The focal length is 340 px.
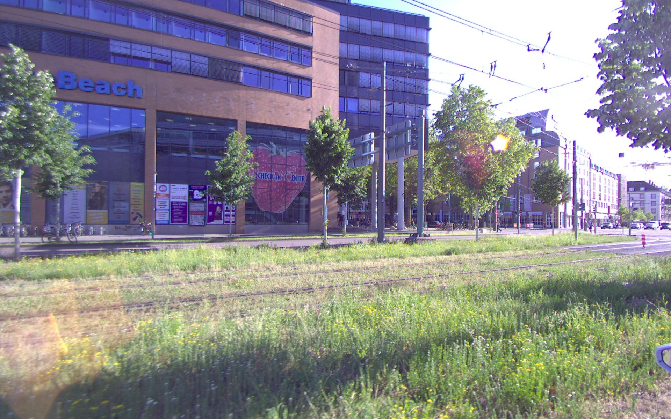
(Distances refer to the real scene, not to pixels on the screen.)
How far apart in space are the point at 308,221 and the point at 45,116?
1042 inches

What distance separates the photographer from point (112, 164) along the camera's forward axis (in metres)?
28.7

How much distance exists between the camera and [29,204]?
26.5 meters

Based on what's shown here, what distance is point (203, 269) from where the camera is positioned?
32.7 feet

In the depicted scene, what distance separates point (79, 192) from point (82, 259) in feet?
72.4

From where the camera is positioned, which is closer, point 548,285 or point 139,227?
point 548,285

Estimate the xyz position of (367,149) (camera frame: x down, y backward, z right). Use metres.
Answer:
(-4.21, -24.29, 2.09)

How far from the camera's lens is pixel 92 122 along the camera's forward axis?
3124cm

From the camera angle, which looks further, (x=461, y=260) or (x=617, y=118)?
(x=461, y=260)

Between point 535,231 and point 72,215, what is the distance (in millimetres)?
37306

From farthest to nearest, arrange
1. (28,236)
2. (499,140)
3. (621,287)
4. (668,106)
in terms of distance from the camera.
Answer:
(499,140) > (28,236) > (621,287) > (668,106)

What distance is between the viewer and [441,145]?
5035cm

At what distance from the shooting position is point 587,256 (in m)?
14.3

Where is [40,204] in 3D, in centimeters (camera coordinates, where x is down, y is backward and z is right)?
(-54, -2668, -2308)

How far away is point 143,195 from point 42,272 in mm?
22291

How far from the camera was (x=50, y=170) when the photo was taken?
19.4 meters

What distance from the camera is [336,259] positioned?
1255 cm

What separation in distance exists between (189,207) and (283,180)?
30.4ft

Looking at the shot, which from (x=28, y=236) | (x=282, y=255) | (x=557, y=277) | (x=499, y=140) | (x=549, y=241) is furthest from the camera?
(x=499, y=140)

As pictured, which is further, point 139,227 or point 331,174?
point 139,227

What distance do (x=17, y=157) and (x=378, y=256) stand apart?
12.5 m

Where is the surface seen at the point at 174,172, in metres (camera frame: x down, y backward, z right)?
(-3.40, -30.56, -14.53)

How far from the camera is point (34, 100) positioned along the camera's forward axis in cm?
1088
